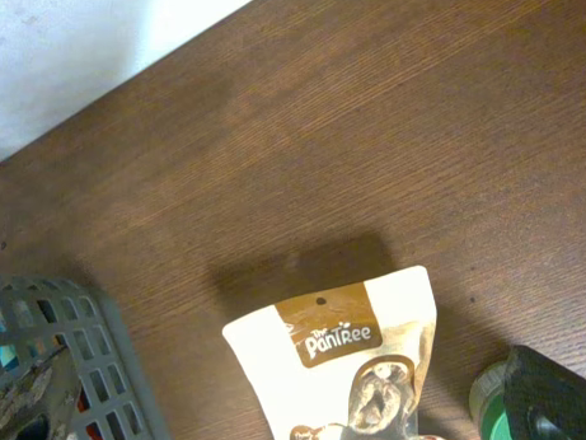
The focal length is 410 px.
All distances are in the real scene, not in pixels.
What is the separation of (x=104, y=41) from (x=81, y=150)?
128 mm

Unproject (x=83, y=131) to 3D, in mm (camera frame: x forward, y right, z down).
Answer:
(441, -225, -95)

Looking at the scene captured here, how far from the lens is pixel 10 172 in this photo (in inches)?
18.28

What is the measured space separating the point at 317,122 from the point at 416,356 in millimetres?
212

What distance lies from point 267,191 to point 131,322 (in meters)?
0.190

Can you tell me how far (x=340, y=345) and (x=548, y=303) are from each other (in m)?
0.162

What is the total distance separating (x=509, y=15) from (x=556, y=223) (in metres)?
0.172

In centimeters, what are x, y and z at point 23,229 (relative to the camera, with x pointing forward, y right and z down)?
(45.5, -29.9, 1.1)

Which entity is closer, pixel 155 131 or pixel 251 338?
pixel 251 338

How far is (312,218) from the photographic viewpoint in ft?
1.204

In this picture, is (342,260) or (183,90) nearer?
(342,260)

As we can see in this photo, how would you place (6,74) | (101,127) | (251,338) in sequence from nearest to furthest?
(251,338) < (6,74) < (101,127)

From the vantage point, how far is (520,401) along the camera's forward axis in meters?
0.080

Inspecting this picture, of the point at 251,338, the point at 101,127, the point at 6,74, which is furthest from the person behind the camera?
the point at 101,127

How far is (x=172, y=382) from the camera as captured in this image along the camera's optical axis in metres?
0.395

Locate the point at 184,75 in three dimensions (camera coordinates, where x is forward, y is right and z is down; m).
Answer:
(0.410, -0.108, -0.144)

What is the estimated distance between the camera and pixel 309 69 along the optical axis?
37.6cm

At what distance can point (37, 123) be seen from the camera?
434 mm

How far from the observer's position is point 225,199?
0.391 m

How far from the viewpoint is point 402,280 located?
29.8 centimetres

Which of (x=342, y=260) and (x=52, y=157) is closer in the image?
(x=342, y=260)

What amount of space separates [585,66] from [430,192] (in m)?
0.151

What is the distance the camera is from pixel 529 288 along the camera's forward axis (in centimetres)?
31.7
